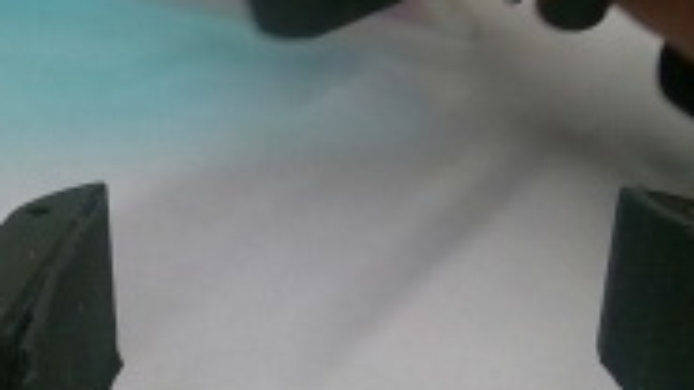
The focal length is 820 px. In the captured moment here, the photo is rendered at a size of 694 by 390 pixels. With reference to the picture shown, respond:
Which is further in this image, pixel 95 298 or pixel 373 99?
pixel 373 99

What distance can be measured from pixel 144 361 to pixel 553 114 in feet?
0.616

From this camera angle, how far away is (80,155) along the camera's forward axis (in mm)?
185

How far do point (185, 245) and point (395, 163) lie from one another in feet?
0.255

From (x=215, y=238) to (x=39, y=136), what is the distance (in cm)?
4.7

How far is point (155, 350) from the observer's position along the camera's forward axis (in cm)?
16.9

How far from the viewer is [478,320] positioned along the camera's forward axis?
0.739 feet

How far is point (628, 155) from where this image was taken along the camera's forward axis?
12.34 inches

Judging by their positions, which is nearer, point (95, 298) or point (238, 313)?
point (95, 298)

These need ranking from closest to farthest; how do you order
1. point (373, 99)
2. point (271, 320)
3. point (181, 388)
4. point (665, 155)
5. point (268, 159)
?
point (181, 388), point (271, 320), point (268, 159), point (373, 99), point (665, 155)

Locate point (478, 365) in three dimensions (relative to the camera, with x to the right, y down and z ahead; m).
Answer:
(0.034, 0.045, 0.216)

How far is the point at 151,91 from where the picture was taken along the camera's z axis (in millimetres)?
207

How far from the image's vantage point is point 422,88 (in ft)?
0.877

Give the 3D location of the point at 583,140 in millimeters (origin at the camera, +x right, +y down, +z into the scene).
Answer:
(84, -19, 302)

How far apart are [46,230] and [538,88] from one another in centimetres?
24.5

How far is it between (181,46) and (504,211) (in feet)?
0.360

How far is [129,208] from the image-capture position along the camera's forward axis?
185mm

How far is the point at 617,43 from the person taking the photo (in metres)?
0.355

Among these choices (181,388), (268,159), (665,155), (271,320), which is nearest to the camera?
(181,388)

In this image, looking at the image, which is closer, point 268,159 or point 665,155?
point 268,159

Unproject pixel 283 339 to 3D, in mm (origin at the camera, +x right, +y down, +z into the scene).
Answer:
(-15, 34, 188)

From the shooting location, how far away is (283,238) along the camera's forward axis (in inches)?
8.04

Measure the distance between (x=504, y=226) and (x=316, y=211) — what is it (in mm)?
67
